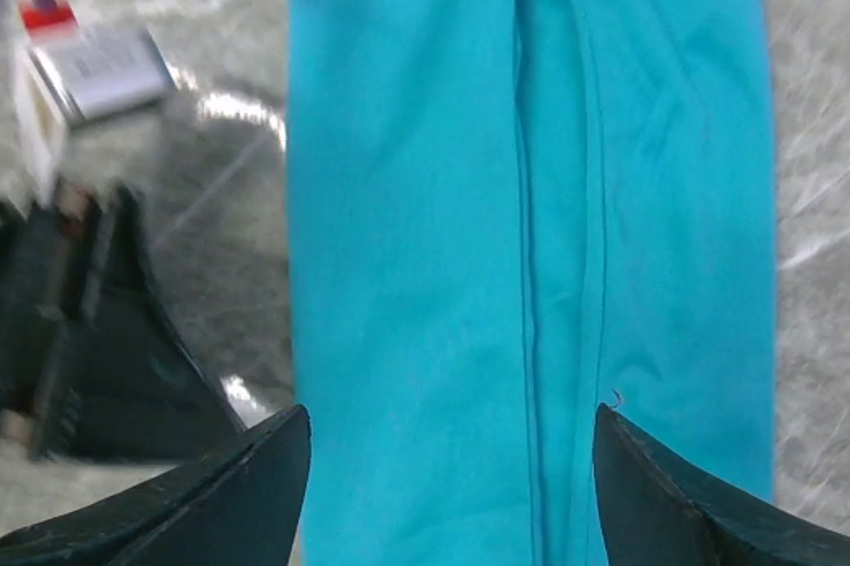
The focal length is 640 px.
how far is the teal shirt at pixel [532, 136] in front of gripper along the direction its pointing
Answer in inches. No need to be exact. 7 in.
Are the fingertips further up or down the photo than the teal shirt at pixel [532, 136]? Down.
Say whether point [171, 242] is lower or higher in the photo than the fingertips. Higher.
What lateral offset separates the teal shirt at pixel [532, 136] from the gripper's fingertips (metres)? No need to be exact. Right: 0.03 m.
